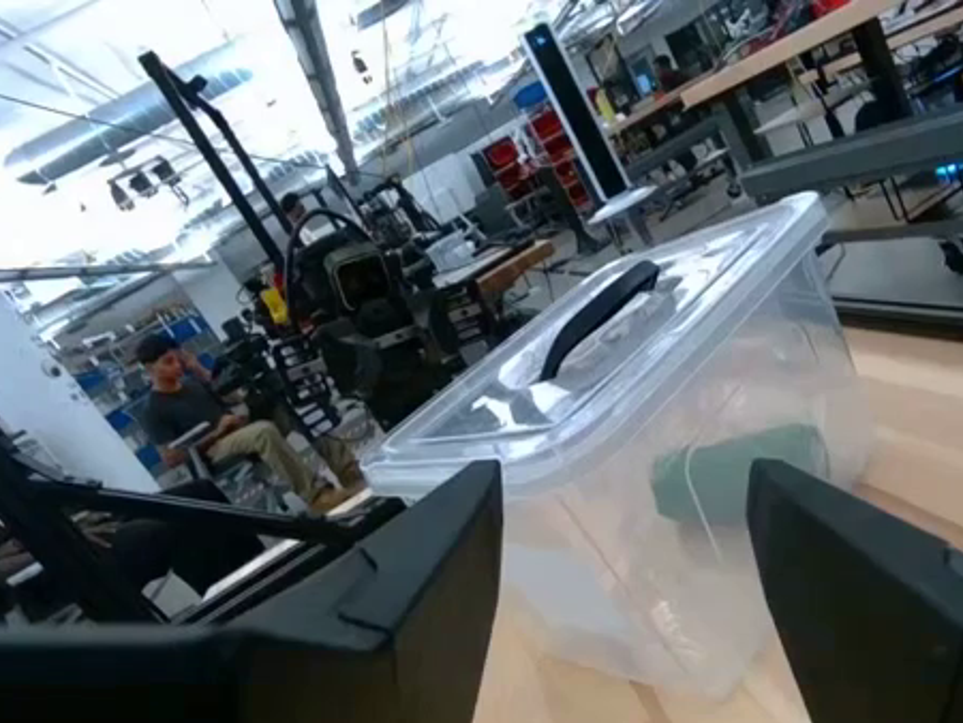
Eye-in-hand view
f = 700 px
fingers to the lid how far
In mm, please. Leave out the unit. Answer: 276
